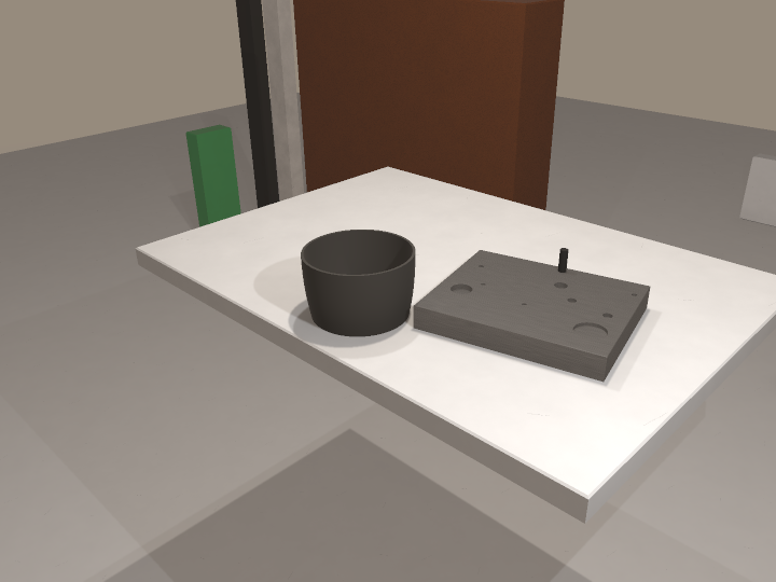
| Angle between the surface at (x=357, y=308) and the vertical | 5° |
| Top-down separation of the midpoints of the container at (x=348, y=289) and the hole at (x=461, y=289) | 119 millimetres |
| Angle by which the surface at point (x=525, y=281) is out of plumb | 90° |
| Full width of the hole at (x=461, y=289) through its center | 26 millimetres |
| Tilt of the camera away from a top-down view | 63° |
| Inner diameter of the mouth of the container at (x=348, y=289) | 124 millimetres |
